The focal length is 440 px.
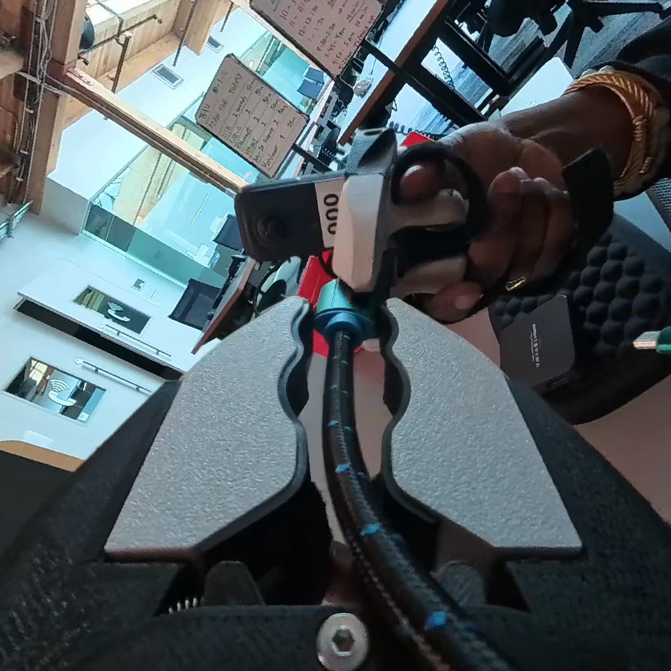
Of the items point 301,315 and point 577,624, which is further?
point 301,315

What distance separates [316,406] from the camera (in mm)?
702

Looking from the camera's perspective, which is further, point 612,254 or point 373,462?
point 373,462

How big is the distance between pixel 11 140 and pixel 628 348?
627.2cm

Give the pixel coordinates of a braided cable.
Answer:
[351,484]

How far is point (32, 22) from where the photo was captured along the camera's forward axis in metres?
4.053

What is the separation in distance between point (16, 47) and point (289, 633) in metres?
5.722

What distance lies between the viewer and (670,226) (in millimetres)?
309

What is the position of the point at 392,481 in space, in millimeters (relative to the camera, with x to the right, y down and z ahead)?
(9, 24, 72)

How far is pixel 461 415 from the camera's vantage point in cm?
8.4

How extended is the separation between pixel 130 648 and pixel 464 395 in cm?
6.6

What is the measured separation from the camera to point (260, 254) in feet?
0.881

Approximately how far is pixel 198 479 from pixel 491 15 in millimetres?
2406

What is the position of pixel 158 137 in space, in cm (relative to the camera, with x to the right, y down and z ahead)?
(-179.3, -202.4, 461.3)

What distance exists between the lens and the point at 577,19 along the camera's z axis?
1.810 metres

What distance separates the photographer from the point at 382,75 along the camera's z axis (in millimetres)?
1677

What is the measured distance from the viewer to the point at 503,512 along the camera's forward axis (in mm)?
67
